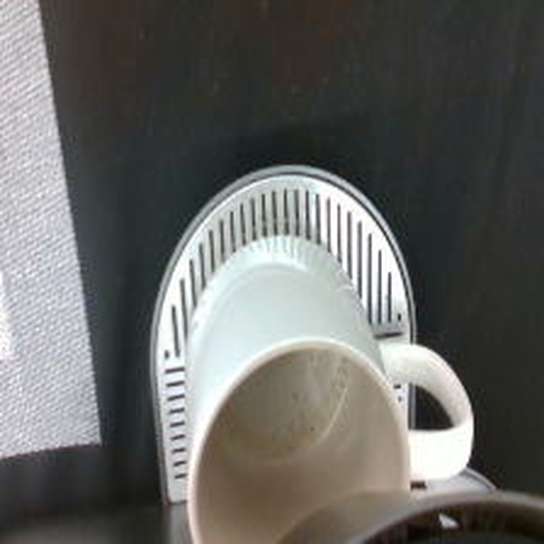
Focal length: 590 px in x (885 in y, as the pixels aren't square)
Measure the straight-line distance from pixel (457, 275) to the tray at (285, 231). Answer: 11.6cm.
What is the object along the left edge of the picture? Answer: A light grey textured mat or cloth
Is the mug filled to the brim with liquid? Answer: No, the mug is not filled to the brim.
I want to know how far pixel (40, 438) is from the camera. Answer: 35.3cm.
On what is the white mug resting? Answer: The white mug is resting on a slotted metal drip tray.
